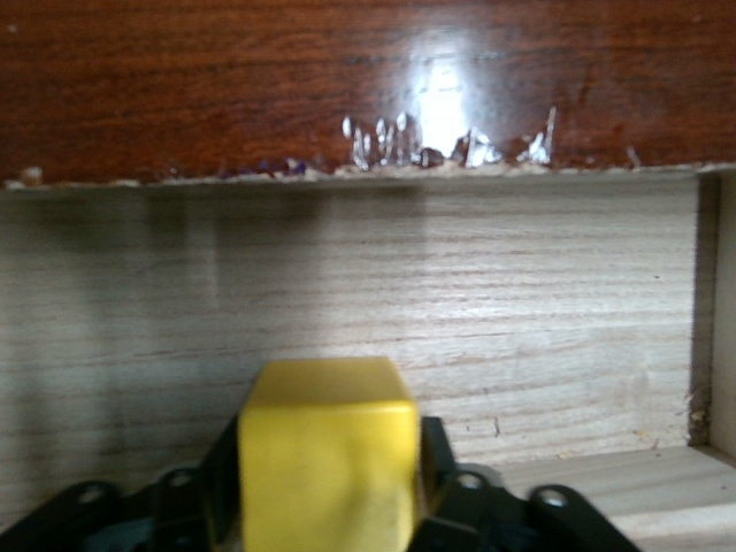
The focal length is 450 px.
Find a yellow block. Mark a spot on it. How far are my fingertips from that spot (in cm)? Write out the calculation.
Where the fingertips would meet: at (341, 439), depth: about 16.4 cm
Yellow block: at (328, 428), depth: about 11.9 cm
Ahead = object depth - fingertip depth = 11.9 - 16.4 = -4.5 cm
Right of the fingertips: about -0.1 cm
Down from the fingertips: about -1.9 cm
Distance = sqrt(ahead^2 + right^2 + down^2) = sqrt((-4.5)^2 + (-0.1)^2 + (-1.9)^2) = 4.9 cm
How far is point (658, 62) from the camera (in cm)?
8.3
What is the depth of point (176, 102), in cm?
7.3
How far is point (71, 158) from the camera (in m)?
0.072
